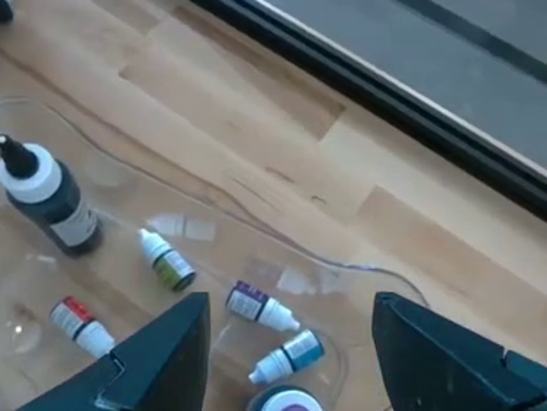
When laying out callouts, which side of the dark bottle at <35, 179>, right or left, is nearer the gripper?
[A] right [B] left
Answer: A
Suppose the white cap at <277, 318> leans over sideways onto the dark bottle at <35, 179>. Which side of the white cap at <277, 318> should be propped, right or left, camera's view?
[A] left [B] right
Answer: A
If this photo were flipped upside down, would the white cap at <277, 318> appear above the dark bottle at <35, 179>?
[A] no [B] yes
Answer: B
